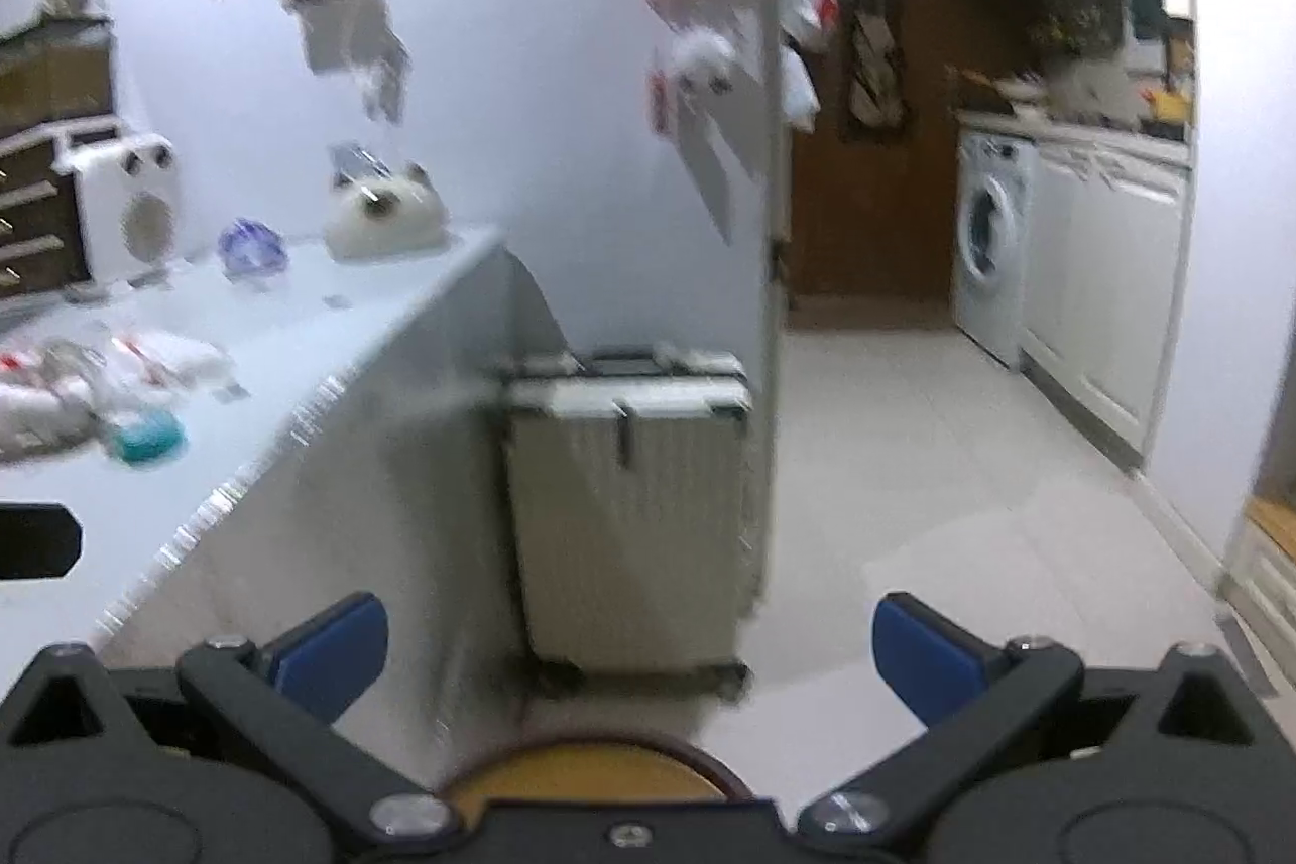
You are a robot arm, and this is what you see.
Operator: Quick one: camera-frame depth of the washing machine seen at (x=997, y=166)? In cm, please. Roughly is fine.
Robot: 239 cm
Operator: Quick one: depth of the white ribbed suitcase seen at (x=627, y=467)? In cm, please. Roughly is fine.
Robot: 104 cm
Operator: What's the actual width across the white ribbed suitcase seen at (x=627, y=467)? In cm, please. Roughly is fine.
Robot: 33 cm
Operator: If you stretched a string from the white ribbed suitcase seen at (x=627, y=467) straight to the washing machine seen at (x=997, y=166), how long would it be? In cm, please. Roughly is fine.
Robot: 212 cm
